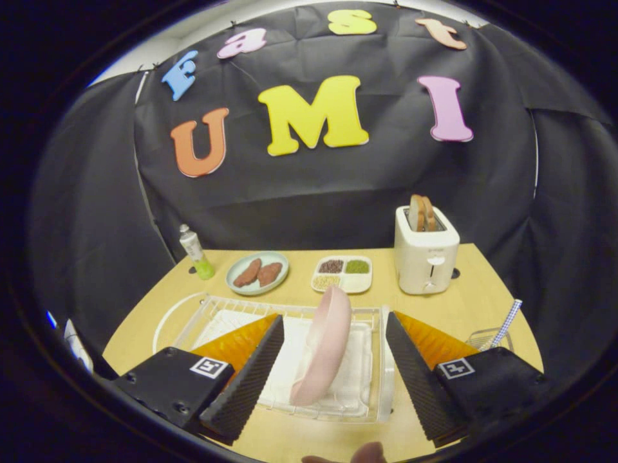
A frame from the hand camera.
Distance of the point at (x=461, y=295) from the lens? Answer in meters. 0.382 meters
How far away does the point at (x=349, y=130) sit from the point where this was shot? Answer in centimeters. 59.1 centimeters
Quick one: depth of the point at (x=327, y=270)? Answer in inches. 23.4 inches
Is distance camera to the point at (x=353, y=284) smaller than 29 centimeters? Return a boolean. False
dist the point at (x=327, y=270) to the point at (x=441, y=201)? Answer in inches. 19.6 inches
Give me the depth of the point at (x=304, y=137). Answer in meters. 0.627 meters
